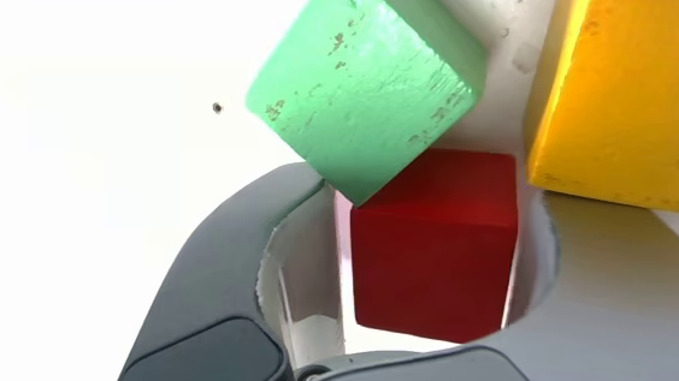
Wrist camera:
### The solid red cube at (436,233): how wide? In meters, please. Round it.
About 0.04 meters, judging by the image.

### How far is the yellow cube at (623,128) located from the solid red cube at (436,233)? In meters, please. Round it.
Close to 0.04 meters.

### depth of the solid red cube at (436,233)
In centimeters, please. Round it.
It's 11 centimeters away.

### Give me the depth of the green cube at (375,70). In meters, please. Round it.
About 0.09 meters.

